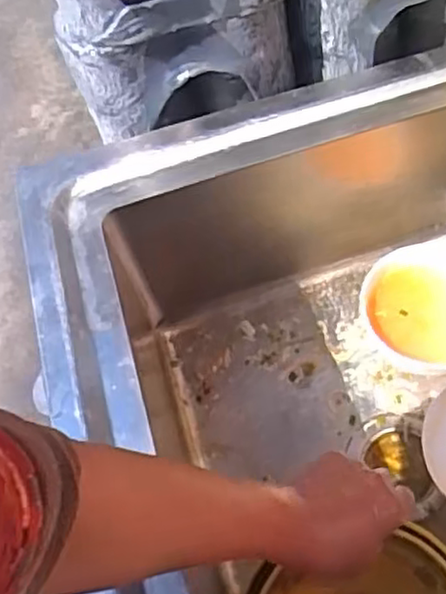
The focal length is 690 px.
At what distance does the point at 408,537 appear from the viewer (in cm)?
56.0

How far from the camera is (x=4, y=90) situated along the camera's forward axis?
1.90 metres

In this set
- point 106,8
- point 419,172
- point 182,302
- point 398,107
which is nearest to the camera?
point 106,8

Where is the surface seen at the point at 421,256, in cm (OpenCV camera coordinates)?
(22.4, -4.7, 74.9)

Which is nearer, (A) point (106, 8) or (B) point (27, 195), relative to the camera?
(A) point (106, 8)

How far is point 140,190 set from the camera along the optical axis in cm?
64.6

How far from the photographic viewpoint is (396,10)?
635 millimetres

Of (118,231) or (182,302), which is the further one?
(182,302)

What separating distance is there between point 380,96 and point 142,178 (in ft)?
0.82

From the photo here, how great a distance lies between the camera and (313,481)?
513 mm

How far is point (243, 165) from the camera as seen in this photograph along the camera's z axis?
63.8 cm

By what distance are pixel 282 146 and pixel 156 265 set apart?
0.20 meters

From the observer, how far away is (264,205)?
28.78 inches

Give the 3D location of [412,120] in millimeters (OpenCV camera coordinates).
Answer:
(191, -179, 659)

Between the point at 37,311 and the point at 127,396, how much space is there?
11.0 centimetres

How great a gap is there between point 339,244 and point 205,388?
23.2cm

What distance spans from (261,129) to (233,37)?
0.09 meters

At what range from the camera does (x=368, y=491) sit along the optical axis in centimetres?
50.7

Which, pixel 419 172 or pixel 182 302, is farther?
pixel 182 302

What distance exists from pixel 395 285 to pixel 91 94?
37.8 cm

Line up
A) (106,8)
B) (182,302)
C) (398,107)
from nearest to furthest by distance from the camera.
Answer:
1. (106,8)
2. (398,107)
3. (182,302)

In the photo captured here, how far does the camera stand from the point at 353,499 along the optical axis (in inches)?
19.80

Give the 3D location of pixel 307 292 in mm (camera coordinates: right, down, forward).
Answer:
(104, -7, 826)
